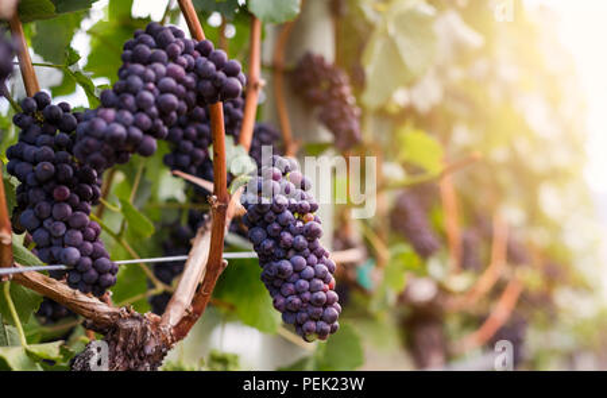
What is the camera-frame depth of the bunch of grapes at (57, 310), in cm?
60.8
